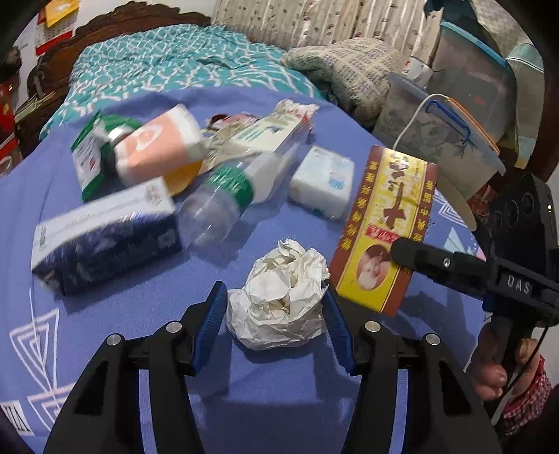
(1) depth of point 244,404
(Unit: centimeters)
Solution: Roughly 10.7 centimeters.
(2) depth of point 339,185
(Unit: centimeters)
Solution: Roughly 21.2 centimeters.
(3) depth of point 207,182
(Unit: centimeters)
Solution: Roughly 15.2 centimeters.
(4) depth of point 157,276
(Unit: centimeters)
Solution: Roughly 14.7 centimeters.
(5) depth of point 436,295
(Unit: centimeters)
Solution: Roughly 19.6 centimeters.
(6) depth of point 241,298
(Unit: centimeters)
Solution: Roughly 10.6 centimeters.
